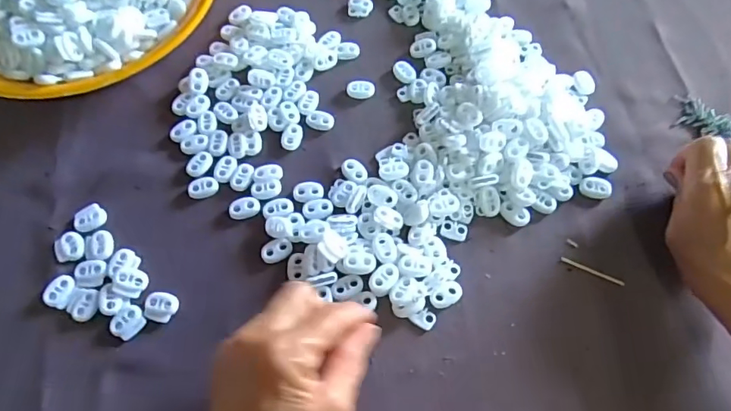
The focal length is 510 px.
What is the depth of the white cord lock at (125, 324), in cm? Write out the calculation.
Opposite edges: (113, 335), (141, 308)
Real size ≈ 2.6 cm
Apparent size = sqrt((141 - 113)^2 + (335 - 308)^2) = 39 px
Depth = focal length * real size / apparent size = 510 * 2.6 / 39 = 34.0 cm
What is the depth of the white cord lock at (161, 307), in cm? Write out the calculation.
Opposite edges: (144, 307), (179, 307)
Real size ≈ 2.4 cm
Apparent size = 179 - 144 = 35 px
Depth = focal length * real size / apparent size = 510 * 2.4 / 35 = 35.0 cm
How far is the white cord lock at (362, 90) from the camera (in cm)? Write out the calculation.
Opposite edges: (345, 90), (375, 90)
Real size ≈ 2.5 cm
Apparent size = 375 - 345 = 30 px
Depth = focal length * real size / apparent size = 510 * 2.5 / 30 = 42.5 cm
